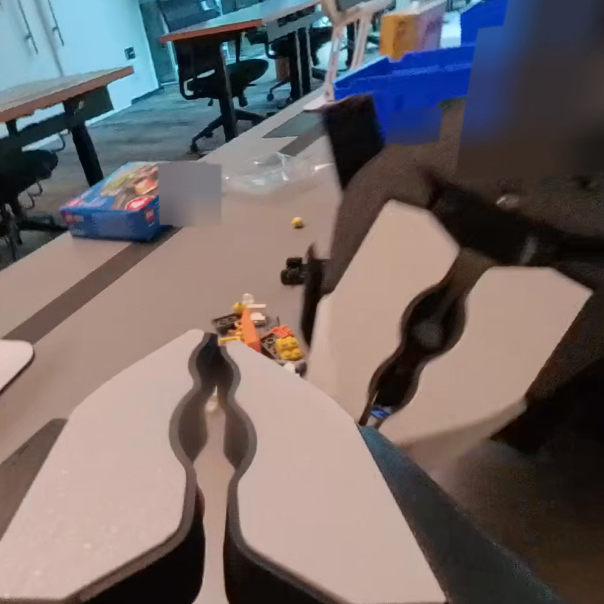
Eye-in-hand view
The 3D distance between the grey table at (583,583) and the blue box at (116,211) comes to 567 mm.
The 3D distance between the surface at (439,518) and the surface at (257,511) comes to 28 mm.
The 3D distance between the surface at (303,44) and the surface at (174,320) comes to 4206 mm.
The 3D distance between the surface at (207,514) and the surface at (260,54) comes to 5072 mm.
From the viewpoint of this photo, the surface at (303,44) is 4173 mm away.
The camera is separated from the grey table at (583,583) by 219 mm.
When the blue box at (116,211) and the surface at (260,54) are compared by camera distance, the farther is the surface at (260,54).
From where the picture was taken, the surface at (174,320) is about 440 mm away.
